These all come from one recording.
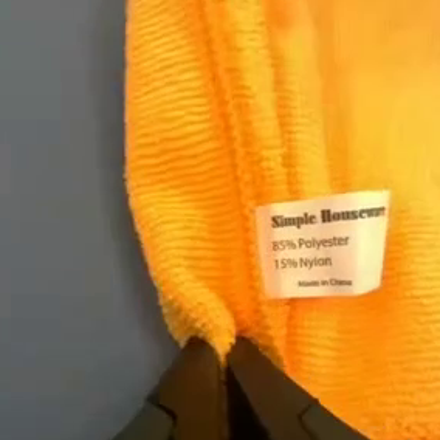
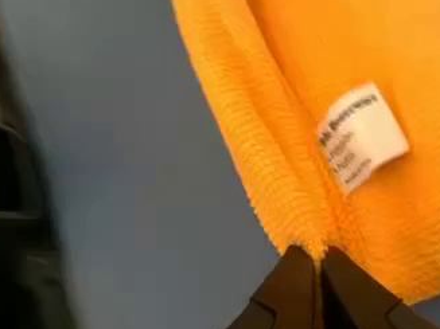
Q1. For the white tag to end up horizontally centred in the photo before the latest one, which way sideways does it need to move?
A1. Left

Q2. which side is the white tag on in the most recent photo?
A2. Right

